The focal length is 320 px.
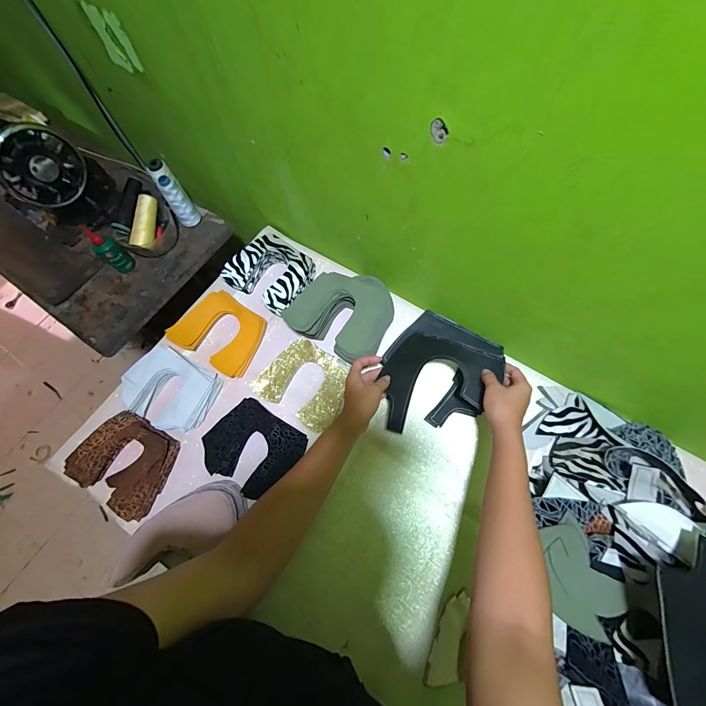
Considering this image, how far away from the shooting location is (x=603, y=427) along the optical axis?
19.64 inches

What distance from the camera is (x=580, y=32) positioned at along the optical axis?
0.222 metres

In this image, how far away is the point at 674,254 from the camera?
0.297 meters

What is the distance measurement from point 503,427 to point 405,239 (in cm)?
30.9

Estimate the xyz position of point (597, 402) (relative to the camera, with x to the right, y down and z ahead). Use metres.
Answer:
(0.412, 0.083, 0.544)

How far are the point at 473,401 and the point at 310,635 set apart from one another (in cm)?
41.1

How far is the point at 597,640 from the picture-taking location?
40.9 cm

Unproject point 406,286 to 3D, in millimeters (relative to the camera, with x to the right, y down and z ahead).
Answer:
(101, -126, 612)

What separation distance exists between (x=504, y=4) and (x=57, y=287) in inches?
34.20

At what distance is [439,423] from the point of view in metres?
0.551

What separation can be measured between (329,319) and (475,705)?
0.517 m

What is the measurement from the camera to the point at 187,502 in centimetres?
49.1

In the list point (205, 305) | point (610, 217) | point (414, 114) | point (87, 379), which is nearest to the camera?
point (610, 217)

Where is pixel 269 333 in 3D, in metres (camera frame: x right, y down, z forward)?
(-0.166, -0.039, 0.648)

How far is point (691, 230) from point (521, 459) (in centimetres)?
27.5

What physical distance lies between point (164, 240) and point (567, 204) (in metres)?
0.750

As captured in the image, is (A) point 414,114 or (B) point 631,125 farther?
(A) point 414,114

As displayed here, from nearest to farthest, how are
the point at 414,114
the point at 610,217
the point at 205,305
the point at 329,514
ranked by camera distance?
the point at 610,217 → the point at 414,114 → the point at 329,514 → the point at 205,305

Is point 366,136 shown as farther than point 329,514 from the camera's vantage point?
No

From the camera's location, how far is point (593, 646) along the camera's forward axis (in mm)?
407

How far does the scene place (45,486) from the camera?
51.25 inches

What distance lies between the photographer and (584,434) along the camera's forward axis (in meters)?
0.517

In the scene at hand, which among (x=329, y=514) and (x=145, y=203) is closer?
(x=329, y=514)
